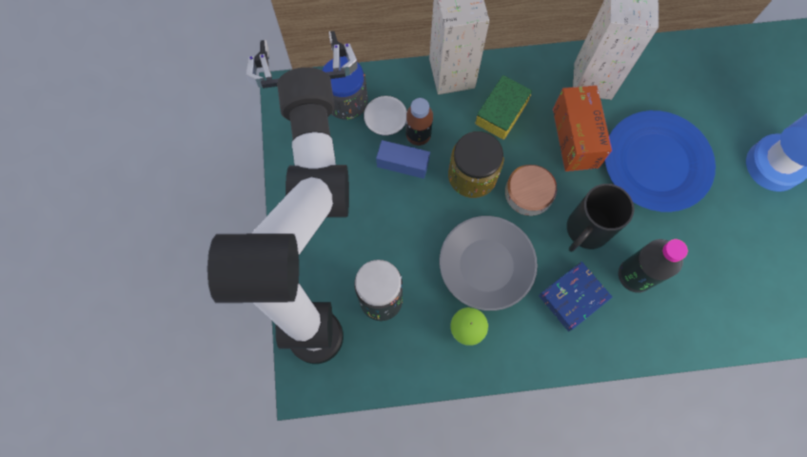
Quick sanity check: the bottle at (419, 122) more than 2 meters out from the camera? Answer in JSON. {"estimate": false}
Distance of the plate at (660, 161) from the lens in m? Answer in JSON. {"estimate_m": 1.110}
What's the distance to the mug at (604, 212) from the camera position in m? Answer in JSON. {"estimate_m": 1.075}
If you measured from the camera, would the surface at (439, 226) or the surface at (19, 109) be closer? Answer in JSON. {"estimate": "surface at (439, 226)"}
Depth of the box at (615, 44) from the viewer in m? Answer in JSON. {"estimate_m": 0.993}
